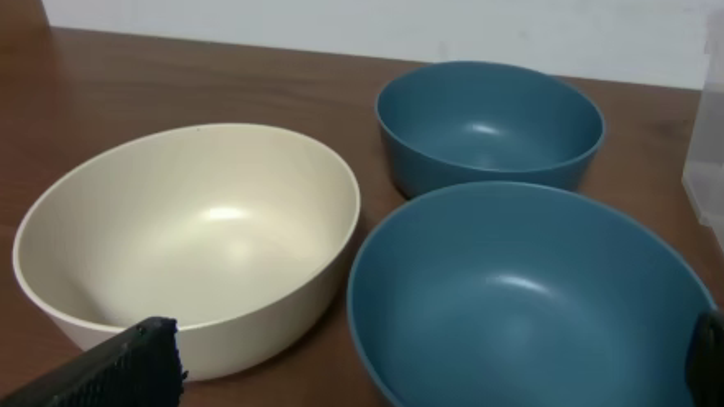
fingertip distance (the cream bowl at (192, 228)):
29.9 centimeters
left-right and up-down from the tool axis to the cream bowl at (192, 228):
15.3 centimeters left; 12.8 centimeters down
